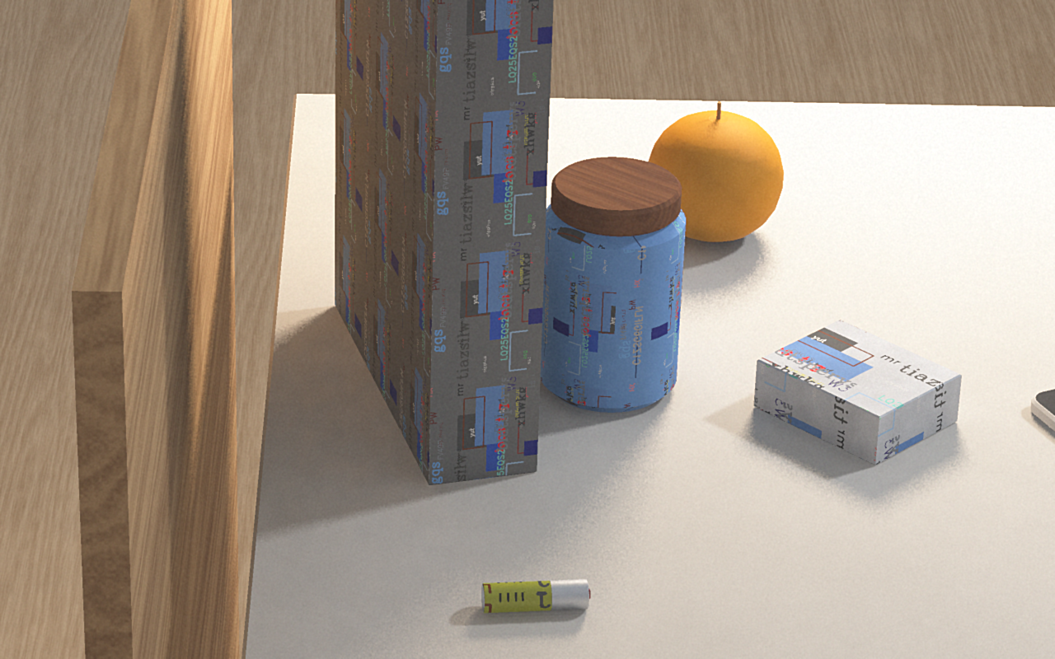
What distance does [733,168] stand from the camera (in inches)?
76.69

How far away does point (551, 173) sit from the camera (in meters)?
2.067

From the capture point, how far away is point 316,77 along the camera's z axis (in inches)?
166.19

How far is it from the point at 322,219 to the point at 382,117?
26.2cm

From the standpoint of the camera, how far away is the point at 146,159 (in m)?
1.490

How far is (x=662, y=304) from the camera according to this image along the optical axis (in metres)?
1.788

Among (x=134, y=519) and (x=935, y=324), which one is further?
(x=935, y=324)

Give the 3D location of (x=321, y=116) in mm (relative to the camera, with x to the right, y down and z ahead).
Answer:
(-126, -131, 2128)

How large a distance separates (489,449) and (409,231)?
0.118 meters

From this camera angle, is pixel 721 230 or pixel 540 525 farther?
pixel 721 230

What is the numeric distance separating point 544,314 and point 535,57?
0.668 ft

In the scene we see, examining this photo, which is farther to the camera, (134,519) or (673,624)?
(673,624)

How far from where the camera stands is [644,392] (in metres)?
1.807

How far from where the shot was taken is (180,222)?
1.708 meters

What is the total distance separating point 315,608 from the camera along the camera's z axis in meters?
1.640

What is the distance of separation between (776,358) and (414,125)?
0.251 metres

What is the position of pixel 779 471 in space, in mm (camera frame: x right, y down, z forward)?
(128, 72, 1765)
